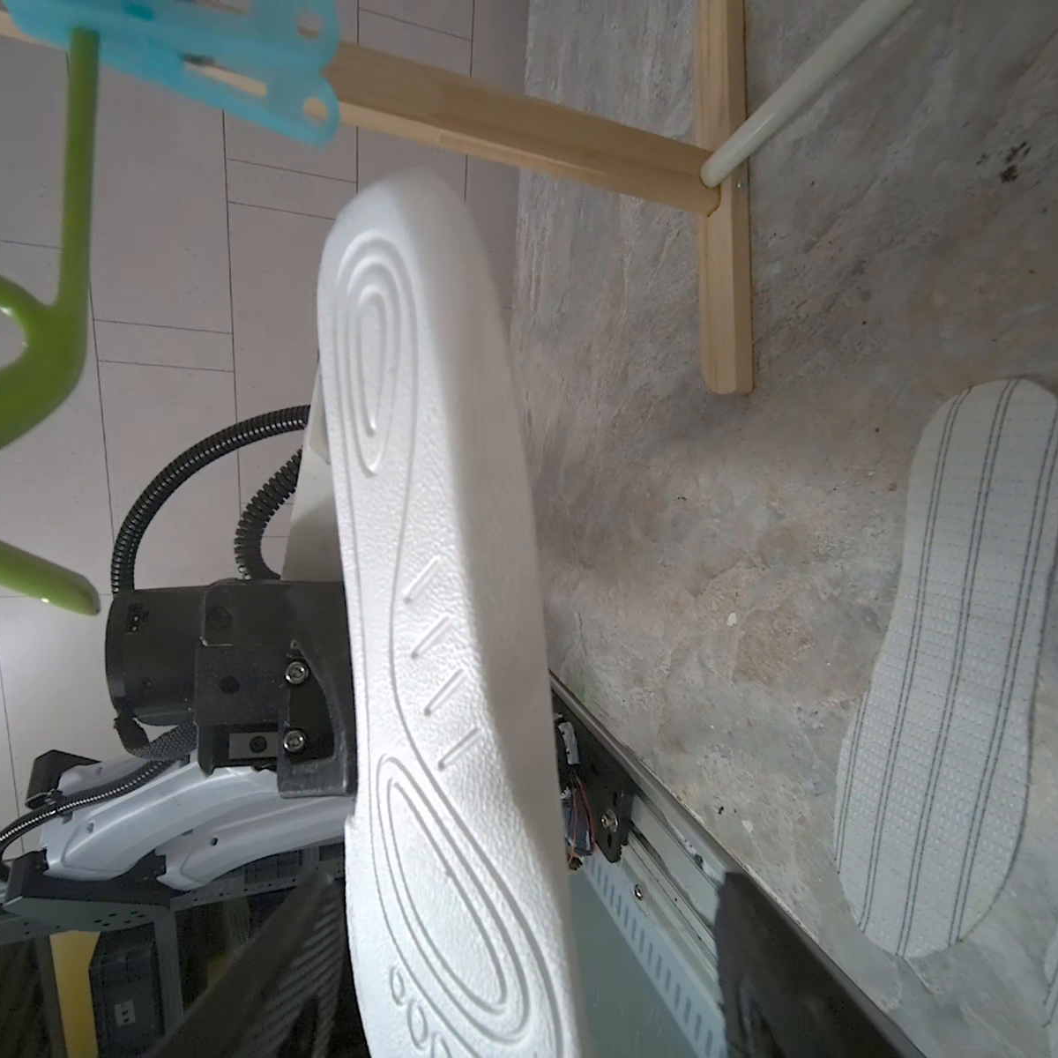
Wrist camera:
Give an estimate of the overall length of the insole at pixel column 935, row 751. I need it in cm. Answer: 22.0 cm
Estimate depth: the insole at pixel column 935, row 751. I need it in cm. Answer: 24.1 cm
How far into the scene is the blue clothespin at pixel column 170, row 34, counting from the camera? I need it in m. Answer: 0.111 m
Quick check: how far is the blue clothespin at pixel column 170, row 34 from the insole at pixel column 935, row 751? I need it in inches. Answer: 12.4 in
